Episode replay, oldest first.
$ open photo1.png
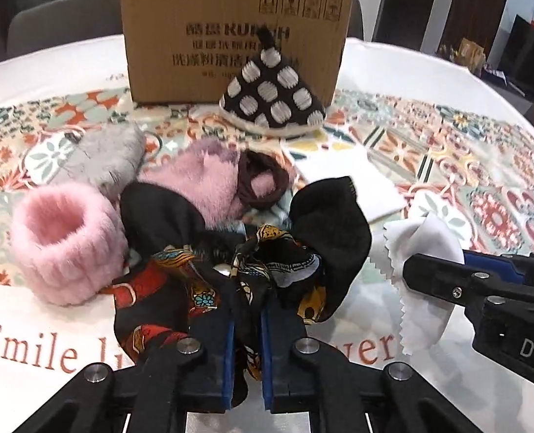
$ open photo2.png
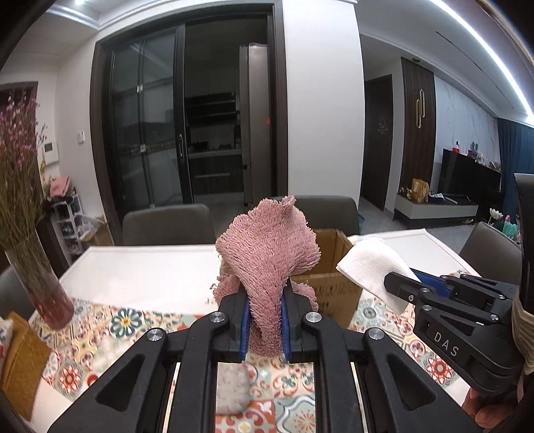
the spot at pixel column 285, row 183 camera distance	142.6 cm
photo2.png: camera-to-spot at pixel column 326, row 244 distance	42.2 cm
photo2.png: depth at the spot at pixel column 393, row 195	244.6 cm
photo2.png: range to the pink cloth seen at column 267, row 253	11.2 cm
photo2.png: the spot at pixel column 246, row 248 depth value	11.2 cm
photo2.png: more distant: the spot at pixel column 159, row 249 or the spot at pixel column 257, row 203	the spot at pixel column 257, row 203
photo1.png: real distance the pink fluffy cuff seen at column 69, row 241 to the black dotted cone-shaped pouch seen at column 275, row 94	21.2 cm
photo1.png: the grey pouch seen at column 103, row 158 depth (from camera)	21.8 cm
